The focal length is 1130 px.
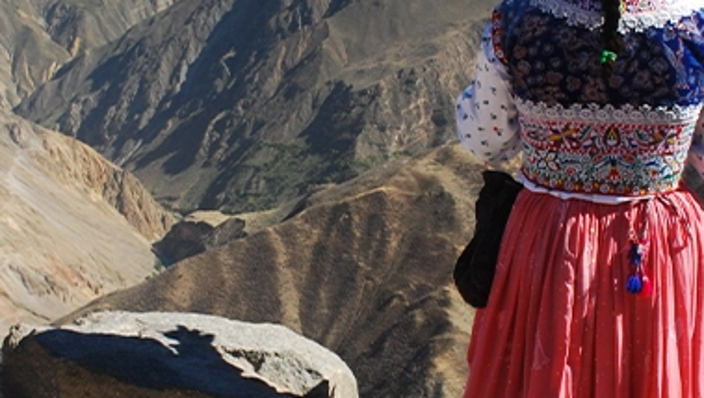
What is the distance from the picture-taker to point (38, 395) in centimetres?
406

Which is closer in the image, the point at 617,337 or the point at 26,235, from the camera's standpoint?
the point at 617,337

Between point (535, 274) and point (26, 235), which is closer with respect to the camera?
point (535, 274)

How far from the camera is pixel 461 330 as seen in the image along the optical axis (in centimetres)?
2240

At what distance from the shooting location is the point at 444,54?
73453mm

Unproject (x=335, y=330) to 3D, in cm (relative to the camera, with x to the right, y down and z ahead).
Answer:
(-36, 281, 2442)

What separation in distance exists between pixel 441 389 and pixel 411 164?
31.0 ft

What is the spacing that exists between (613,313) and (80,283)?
173ft

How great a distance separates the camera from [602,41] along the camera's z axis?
3.02 m

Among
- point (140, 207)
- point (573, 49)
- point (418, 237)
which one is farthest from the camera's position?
point (140, 207)

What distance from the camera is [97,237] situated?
5919 centimetres

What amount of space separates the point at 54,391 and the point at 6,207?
55769mm

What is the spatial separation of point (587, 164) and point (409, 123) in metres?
66.1

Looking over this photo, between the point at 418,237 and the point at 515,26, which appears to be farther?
the point at 418,237

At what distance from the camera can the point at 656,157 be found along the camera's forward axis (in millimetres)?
3131

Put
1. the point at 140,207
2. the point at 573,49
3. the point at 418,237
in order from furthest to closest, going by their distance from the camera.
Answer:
the point at 140,207 → the point at 418,237 → the point at 573,49

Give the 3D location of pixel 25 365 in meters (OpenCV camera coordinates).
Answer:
(-1.18, 0.60, 4.07)

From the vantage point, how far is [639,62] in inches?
119

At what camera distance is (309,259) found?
85.5 feet

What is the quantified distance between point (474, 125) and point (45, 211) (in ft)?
193

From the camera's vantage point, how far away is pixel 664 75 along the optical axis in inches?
119

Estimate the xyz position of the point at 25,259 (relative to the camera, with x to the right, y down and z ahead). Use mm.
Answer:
(-15581, 2859, 53590)

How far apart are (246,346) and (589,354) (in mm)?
1568
